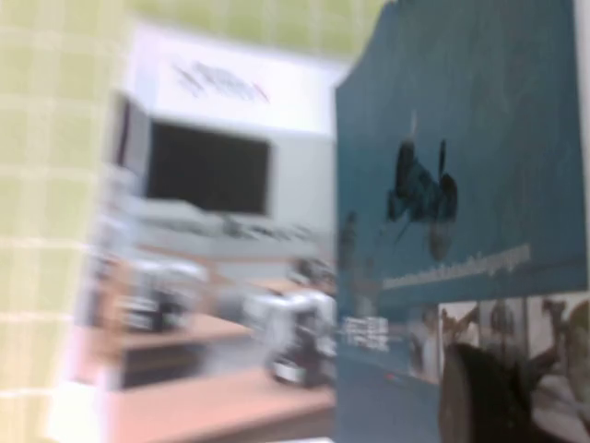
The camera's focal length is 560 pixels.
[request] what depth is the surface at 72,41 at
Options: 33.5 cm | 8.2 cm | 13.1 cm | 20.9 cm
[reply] 33.5 cm
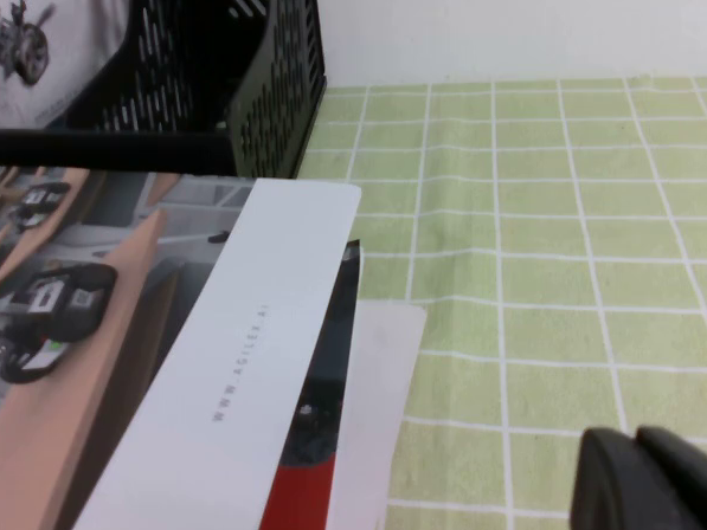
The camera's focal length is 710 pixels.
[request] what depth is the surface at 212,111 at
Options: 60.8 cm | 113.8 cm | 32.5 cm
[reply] 60.8 cm
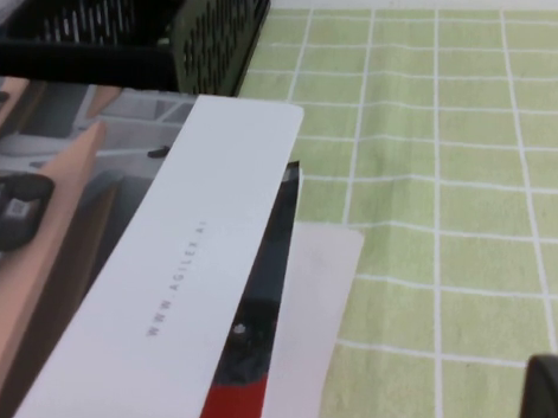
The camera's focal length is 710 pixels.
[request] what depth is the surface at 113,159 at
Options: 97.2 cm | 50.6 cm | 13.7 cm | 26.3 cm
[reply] 26.3 cm
